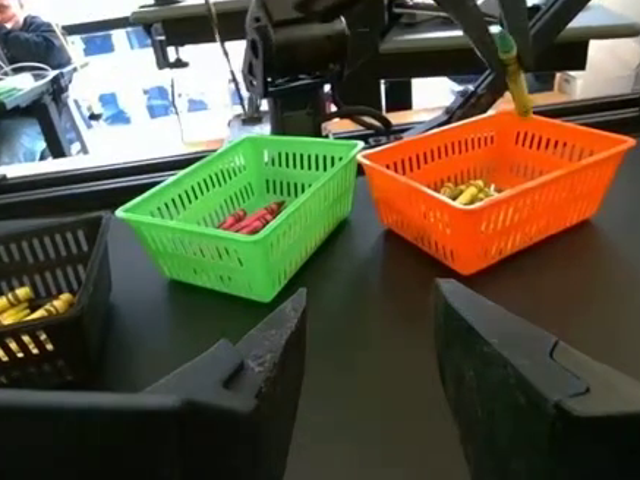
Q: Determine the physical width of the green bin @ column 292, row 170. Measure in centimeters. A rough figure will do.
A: It measures about 15 cm.
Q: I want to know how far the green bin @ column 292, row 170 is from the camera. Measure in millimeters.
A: The depth is 395 mm.
